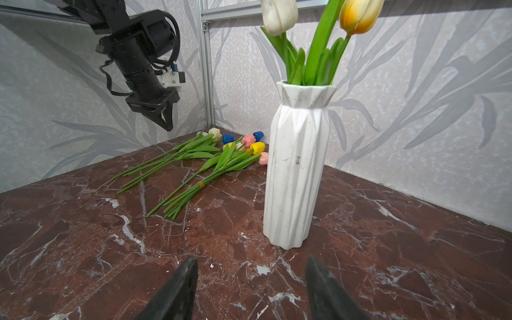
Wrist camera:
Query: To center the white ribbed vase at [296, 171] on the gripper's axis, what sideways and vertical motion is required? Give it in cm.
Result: right 6 cm, then down 3 cm
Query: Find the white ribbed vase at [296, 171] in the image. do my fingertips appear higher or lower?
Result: lower
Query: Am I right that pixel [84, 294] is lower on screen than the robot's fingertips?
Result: yes
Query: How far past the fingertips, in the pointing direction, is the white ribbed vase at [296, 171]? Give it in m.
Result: approximately 0.14 m
